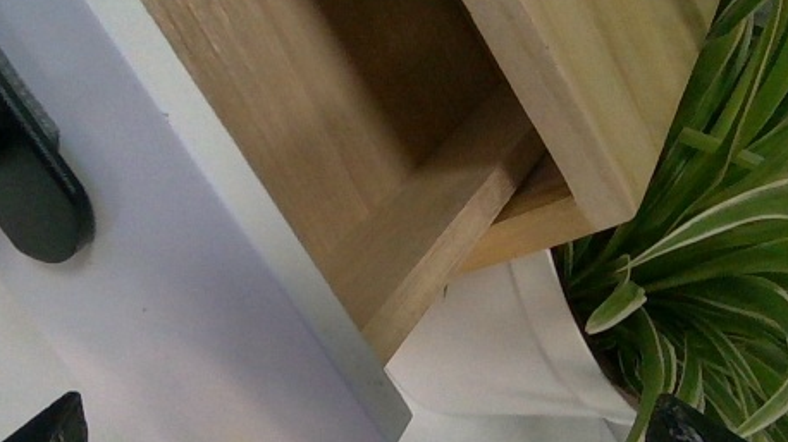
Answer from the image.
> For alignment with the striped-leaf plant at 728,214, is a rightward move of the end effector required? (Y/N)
Y
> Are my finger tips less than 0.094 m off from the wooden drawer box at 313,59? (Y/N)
N
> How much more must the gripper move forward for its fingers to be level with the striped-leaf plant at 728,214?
0.085 m from the fingertips.
